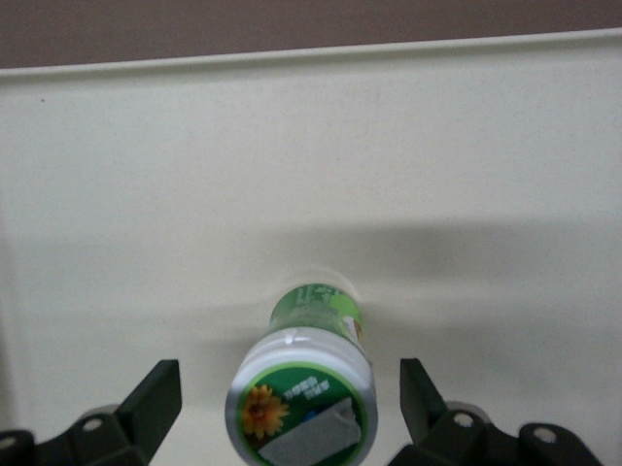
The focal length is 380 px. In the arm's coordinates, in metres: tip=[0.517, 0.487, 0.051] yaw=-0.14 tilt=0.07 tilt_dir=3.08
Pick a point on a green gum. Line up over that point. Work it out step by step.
Green gum: pixel (302, 404)
Going straight down, the gripper lands at: (292, 362)
Error right in the image ~ 0.007 m
Error up in the image ~ -0.002 m
Image right, in the arm's axes = (cos(yaw), sin(yaw)) = (cos(-0.14), sin(-0.14)) = (0.990, -0.140)
Image up, in the arm's axes = (-sin(yaw), cos(yaw)) = (0.140, 0.990)
Move = error right * image right + error up * image up = 0.007 * (0.990, -0.140) + (-0.002) * (0.140, 0.990) = (0.007, -0.003) m
Goal = tip + move = (0.517, 0.487) + (0.007, -0.003) = (0.524, 0.484) m
Distance to move = sqrt(0.007**2 + (-0.003)**2) = 0.008 m
Already lined up (within 0.02 m)? 0.008 < 0.02, so yes
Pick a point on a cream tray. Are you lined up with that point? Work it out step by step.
Cream tray: pixel (291, 146)
Going straight down, the gripper lands at: (292, 362)
Error right in the image ~ -0.006 m
Error up in the image ~ 0.093 m
Image right, in the arm's axes = (cos(yaw), sin(yaw)) = (cos(-0.14), sin(-0.14)) = (0.990, -0.140)
Image up, in the arm's axes = (-sin(yaw), cos(yaw)) = (0.140, 0.990)
Move = error right * image right + error up * image up = -0.006 * (0.990, -0.140) + 0.093 * (0.140, 0.990) = (0.007, 0.093) m
Goal = tip + move = (0.517, 0.487) + (0.007, 0.093) = (0.524, 0.580) m
Distance to move = sqrt(0.007**2 + 0.093**2) = 0.093 m
Lined up (within 0.02 m)? 0.093 >= 0.02, so no
